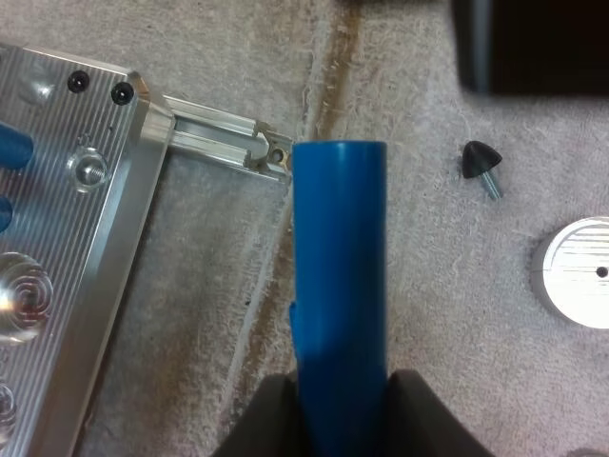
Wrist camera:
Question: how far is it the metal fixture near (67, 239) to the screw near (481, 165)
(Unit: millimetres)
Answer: 194 mm

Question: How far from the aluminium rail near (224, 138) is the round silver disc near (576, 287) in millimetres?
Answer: 179 mm

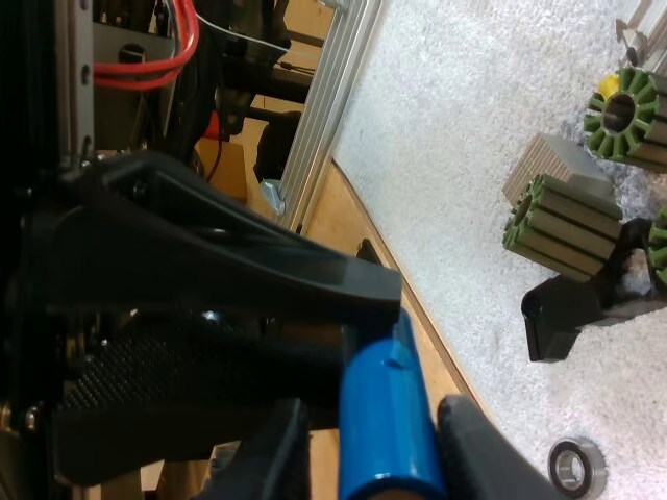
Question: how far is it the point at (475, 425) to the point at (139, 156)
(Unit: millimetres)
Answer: 108 mm

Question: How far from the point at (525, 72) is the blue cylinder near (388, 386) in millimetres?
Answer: 332 mm

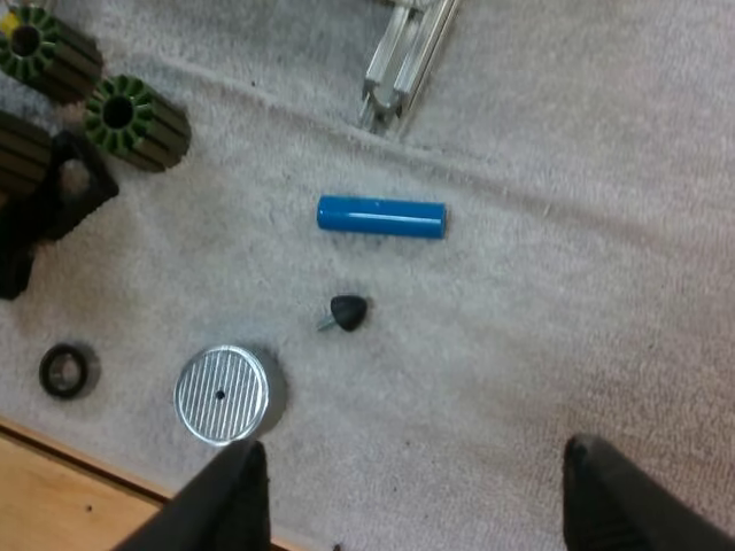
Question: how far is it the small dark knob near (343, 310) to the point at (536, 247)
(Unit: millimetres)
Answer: 101 mm

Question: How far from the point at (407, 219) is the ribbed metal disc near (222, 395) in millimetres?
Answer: 126 mm

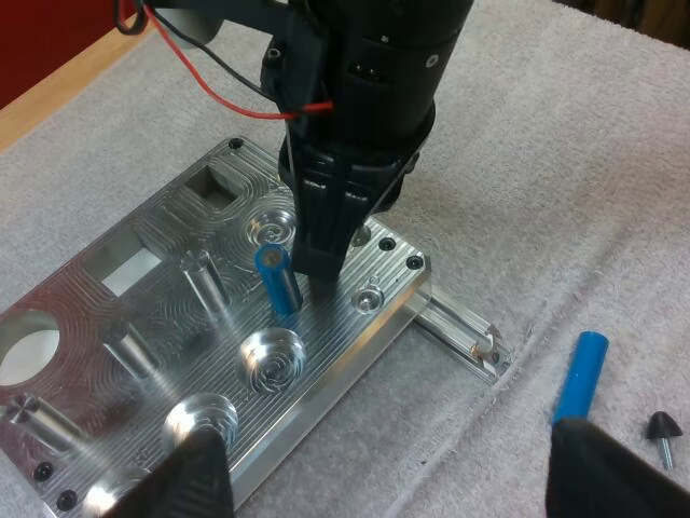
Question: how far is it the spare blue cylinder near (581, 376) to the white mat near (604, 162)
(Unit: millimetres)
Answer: 186 mm

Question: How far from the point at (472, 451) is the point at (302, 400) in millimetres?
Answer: 109 mm

